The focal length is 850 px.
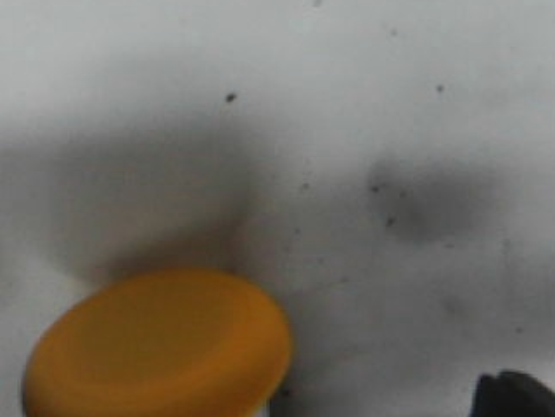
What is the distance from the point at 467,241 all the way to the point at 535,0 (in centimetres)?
3.7

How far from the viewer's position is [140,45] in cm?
11.6

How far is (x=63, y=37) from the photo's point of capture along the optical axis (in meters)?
0.114

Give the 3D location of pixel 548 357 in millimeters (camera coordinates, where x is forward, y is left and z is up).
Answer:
(143, -45, -25)

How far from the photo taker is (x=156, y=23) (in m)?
0.115

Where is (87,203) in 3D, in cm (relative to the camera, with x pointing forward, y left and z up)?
(12.3, 2.8, 0.1)

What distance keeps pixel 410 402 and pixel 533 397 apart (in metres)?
0.047

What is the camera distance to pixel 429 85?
0.123 meters

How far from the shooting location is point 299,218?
0.128 metres

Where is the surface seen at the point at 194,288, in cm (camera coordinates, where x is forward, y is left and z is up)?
(12.1, 1.2, -1.1)

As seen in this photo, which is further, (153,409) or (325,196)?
(325,196)

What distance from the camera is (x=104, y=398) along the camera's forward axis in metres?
0.102

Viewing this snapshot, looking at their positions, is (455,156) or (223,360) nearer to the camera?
(223,360)

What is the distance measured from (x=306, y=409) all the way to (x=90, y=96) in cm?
6.3

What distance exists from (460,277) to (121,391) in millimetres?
59

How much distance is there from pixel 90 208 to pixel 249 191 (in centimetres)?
2.4

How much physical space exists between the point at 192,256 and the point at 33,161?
2.7cm

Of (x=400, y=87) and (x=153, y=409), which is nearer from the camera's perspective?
(x=153, y=409)

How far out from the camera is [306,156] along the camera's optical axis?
125 millimetres

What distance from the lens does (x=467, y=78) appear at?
0.123m

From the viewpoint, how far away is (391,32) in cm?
11.9
